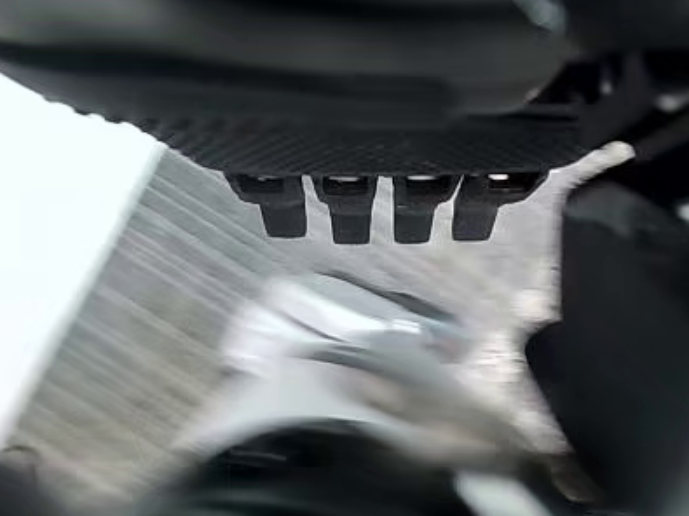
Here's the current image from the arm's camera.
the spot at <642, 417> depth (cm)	5.8
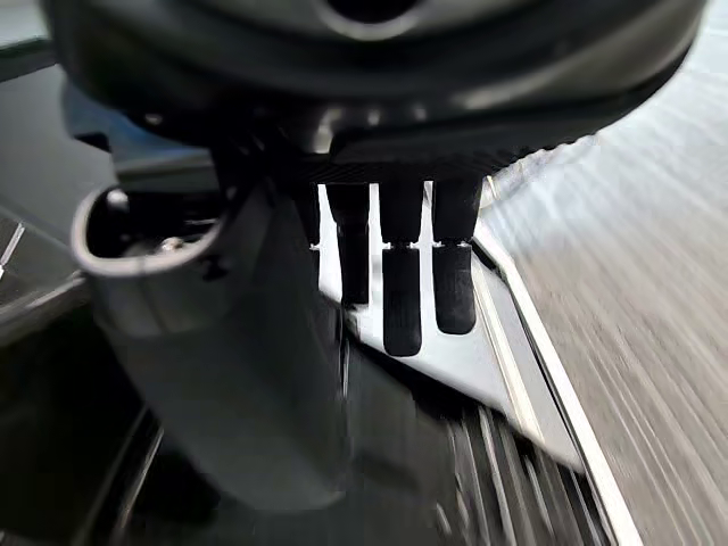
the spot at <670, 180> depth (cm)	76.0
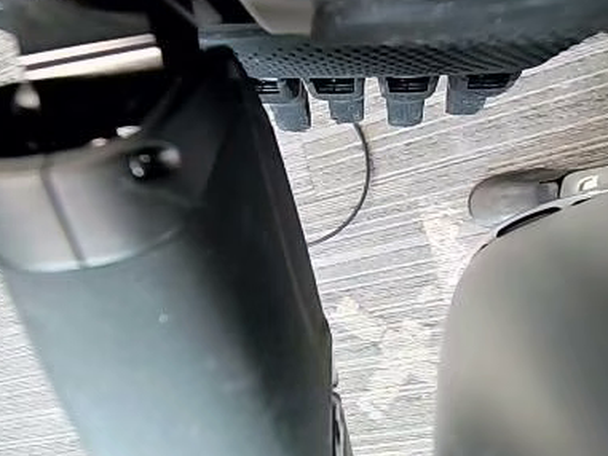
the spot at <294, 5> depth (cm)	6.2
